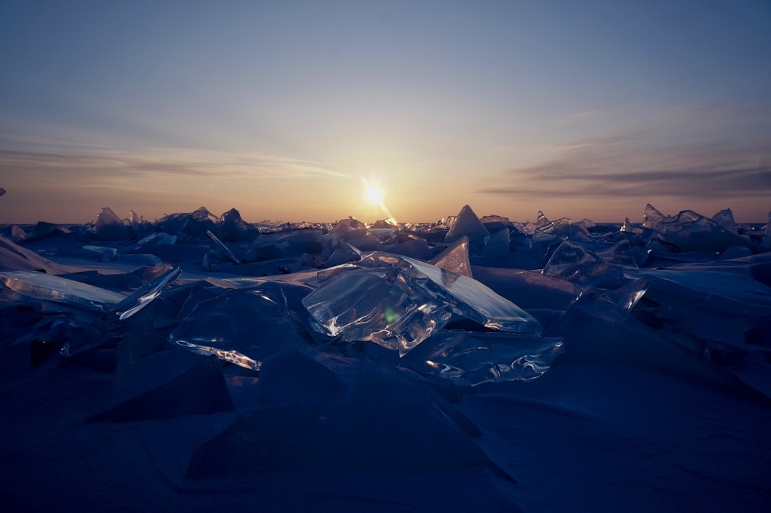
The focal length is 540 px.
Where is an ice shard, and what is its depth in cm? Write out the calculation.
Position in the image: (406, 302)
Edges: (302, 300), (538, 323)
Span in the image = sqrt((538 - 302)^2 + (323 - 300)^2) = 237 px
Actual span ≈ 100.0 cm
Distance = focal length * actual span / span in the image = 540 * 100.0 / 237 = 227.8 cm
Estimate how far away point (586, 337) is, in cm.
240.4
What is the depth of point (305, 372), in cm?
196.4
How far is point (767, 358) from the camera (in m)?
2.447
